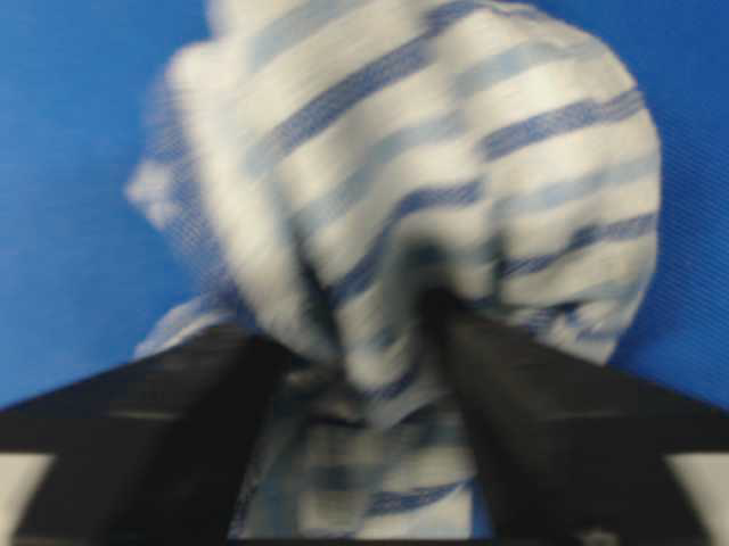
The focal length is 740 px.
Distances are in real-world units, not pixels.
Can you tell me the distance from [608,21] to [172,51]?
101 mm

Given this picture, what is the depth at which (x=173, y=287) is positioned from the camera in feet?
0.561

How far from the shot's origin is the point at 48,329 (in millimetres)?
172

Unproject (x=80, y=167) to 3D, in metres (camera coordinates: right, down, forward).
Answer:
(-0.067, -0.028, 0.178)

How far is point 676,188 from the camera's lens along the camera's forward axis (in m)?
0.164

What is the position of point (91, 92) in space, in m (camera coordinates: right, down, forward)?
(-0.065, -0.046, 0.179)

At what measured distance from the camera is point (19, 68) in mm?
179

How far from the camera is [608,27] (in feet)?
0.547

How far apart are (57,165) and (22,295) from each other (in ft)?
0.106

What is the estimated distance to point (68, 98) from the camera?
0.179 meters

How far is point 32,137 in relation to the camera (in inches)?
7.05

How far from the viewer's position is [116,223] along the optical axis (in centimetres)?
17.5

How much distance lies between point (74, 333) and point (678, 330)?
137 millimetres

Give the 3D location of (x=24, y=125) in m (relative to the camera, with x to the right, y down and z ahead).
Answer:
(-0.081, -0.039, 0.179)

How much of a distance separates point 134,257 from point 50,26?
61mm

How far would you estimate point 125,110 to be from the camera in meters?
0.178
